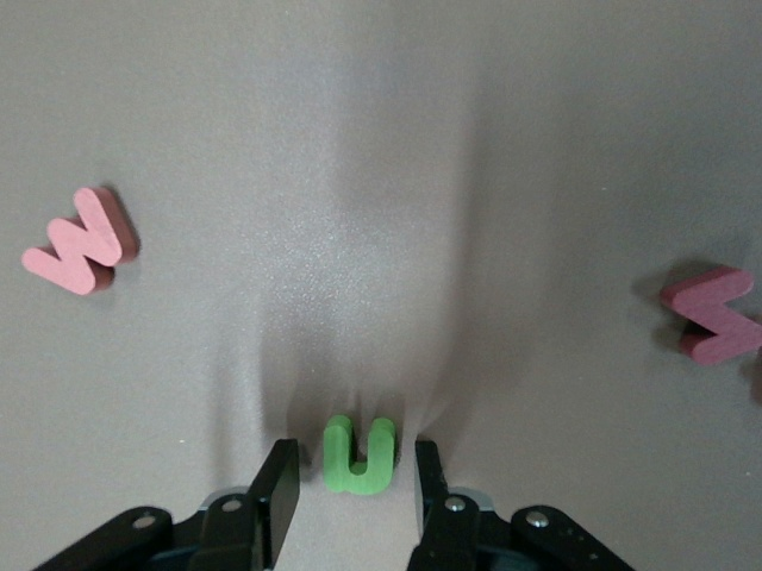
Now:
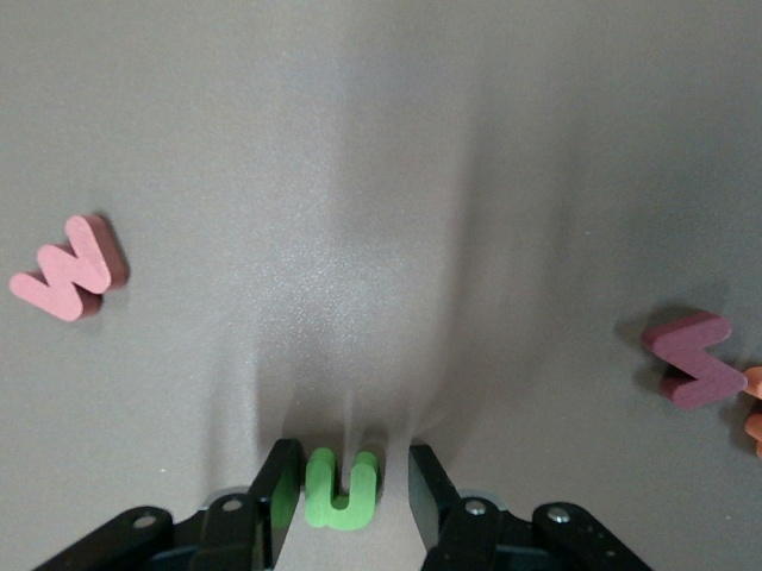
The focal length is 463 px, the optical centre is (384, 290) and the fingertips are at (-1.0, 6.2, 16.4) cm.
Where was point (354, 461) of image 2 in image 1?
[370, 427]
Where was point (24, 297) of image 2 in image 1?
[37, 272]
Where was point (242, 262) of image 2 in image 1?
[252, 230]
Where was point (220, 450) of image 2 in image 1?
[237, 420]
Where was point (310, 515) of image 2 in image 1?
[328, 481]
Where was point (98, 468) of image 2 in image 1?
[118, 440]
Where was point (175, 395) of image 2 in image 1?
[191, 366]
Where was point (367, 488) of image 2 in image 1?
[384, 453]
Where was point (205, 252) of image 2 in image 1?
[214, 222]
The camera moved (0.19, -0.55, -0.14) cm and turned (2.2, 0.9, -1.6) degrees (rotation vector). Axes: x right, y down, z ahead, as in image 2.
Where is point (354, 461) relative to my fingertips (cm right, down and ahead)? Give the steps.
Match in image 1: (370, 427)
Lens distortion: small
Without the rotation = (370, 427) rotated by (-2.2, -0.9, 1.6) degrees = (358, 446)
Shift in y = 446 - 461 = -15 px
Pixels from centre = 446 - 290 = 156 px
Depth = (focal length * move down - pixels from centre * move ahead) / shift = (463 * (-0.55) - 156 * (-0.14)) / (-15) = (-254.65 - (-21.84)) / (-15) = -232.81 / (-15) = 15.5 cm
Right of the camera = (x - centre x) * depth / focal length = (354 - 384) * 15.5 / 463 = -1.0 cm
Down from the camera = (y - centre y) * depth / focal length = (461 - 290) * 15.5 / 463 = 5.7 cm
From the fingertips = (right, down, depth) - fingertips = (-1.0, 5.7, 15.5) - (-1.0, 6.2, 16.4) = (0.0, -0.5, -0.9) cm
Would closing now pinch that exact spot? yes
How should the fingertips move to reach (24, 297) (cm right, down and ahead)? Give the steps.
Match in image 1: (37, 272)
Lens distortion: small
Without the rotation = (37, 272) rotated by (-2.2, -0.9, 1.6) degrees = (26, 280)
Shift in y = 280 - 297 = -17 px
Pixels from centre = 280 - 290 = -10 px
Depth = (focal length * move down - pixels from centre * move ahead) / shift = (463 * (-0.55) - (-10) * (-0.14)) / (-17) = (-254.65 - 1.4) / (-17) = -256.05 / (-17) = 15.1 cm
Right of the camera ≈ -11.9 cm
Down from the camera ≈ 0.2 cm
From the fingertips = (right, down, depth) - fingertips = (-11.9, 0.2, 15.1) - (-1.0, 6.2, 16.4) = (-10.9, -6.0, -1.3) cm
Would closing now pinch that exact spot? no
